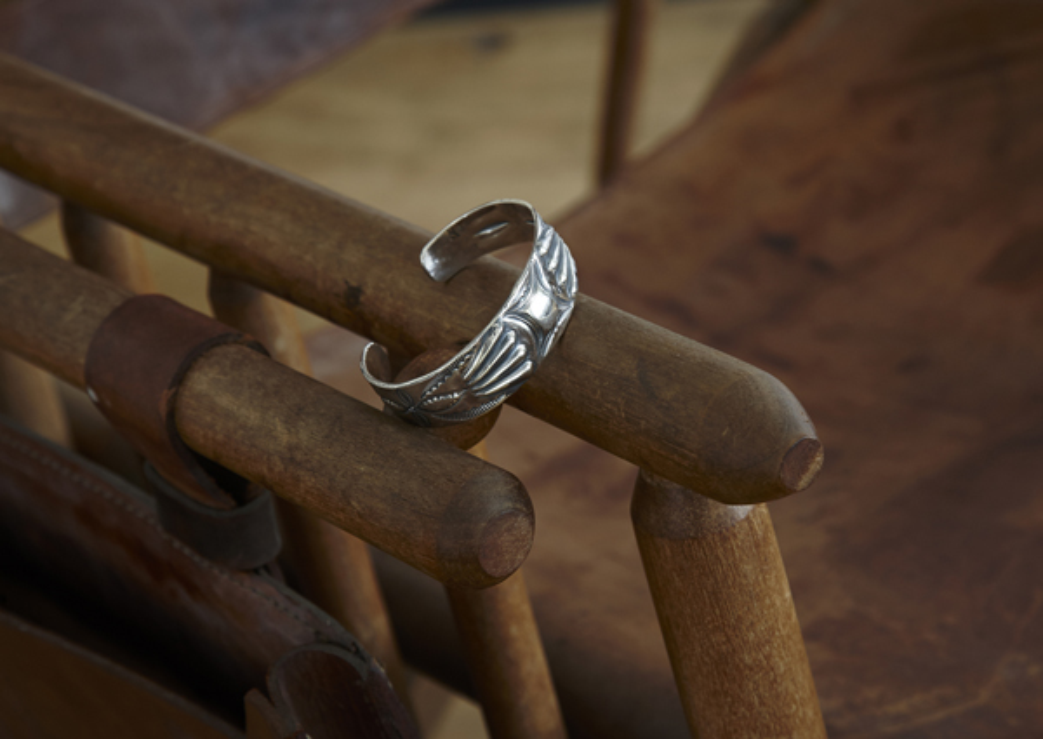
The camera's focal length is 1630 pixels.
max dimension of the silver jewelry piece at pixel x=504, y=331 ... 6 cm
